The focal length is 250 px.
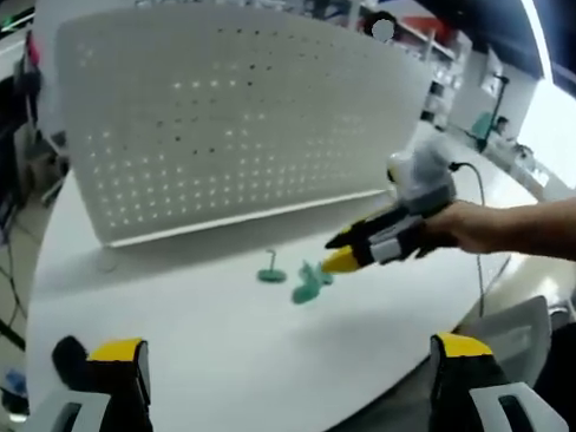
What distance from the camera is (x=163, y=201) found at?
371 millimetres

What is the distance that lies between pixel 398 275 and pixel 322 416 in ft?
0.952

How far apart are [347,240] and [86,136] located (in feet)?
1.265

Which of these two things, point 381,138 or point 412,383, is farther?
point 381,138

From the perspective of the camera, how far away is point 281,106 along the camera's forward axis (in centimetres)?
36.9

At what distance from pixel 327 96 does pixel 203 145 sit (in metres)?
0.221

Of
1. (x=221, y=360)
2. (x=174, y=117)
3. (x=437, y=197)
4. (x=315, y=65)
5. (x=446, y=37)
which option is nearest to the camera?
(x=437, y=197)

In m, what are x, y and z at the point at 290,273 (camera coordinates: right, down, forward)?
(0.005, 0.093, 0.402)

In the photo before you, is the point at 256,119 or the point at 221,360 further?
the point at 256,119

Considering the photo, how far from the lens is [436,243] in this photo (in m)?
0.269

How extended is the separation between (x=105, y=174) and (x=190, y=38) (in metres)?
0.221

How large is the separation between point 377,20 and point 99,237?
10.492 ft

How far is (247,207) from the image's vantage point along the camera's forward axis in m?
0.470

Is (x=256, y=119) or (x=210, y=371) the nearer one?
(x=210, y=371)

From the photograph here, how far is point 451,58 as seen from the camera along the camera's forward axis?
3.192 meters

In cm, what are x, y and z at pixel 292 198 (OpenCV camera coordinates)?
(0.8, -3.5, 51.2)

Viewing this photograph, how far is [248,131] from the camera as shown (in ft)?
1.218

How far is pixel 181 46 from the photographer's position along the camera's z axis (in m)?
0.241

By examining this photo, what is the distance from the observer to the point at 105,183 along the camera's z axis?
0.298 meters

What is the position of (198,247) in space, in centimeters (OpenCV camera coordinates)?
(-15.3, 5.3, 41.1)

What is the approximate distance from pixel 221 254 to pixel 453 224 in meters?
0.347

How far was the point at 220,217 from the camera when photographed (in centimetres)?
45.3

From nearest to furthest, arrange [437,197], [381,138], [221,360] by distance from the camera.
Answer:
[437,197] < [221,360] < [381,138]
